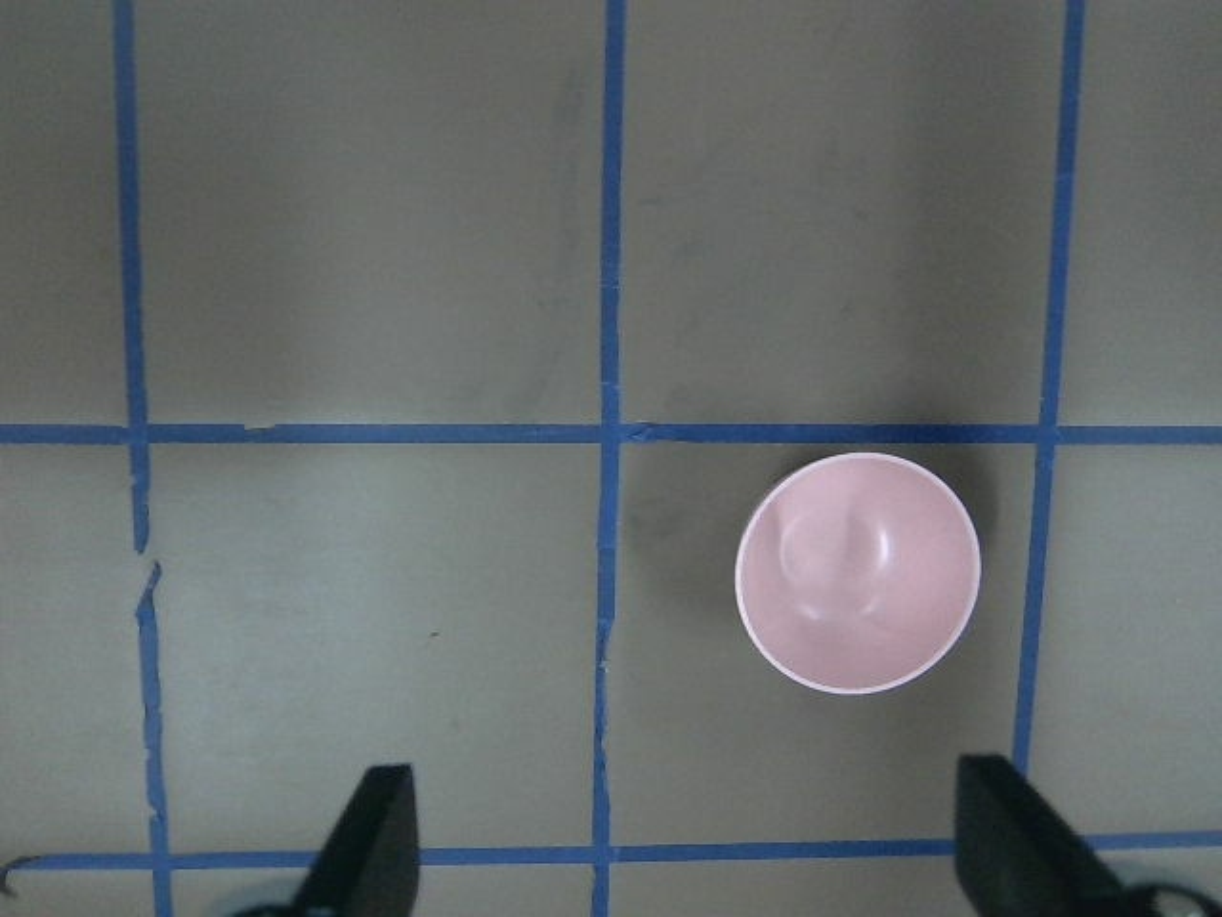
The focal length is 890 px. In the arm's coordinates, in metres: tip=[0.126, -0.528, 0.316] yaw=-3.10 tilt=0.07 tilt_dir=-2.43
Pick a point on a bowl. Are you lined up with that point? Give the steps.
Bowl: at (860, 553)
Spot straight below the gripper: (612, 533)
Gap right in the picture ~ 0.133 m
Gap up in the picture ~ -0.015 m
Picture right, in the arm's axes = (cos(yaw), sin(yaw)) = (cos(-3.10), sin(-3.10)) = (-0.999, -0.042)
Picture up, in the arm's axes = (-sin(yaw), cos(yaw)) = (0.042, -0.999)
Move = gap right * picture right + gap up * picture up = 0.133 * (-0.999, -0.042) + (-0.015) * (0.042, -0.999) = (-0.133, 0.009) m
Target = tip + move = (0.126, -0.528) + (-0.133, 0.009) = (-0.007, -0.519) m
Distance to move = sqrt((-0.133)**2 + 0.009**2) = 0.133 m
Lined up (within 0.02 m)? 0.133 >= 0.02, so no
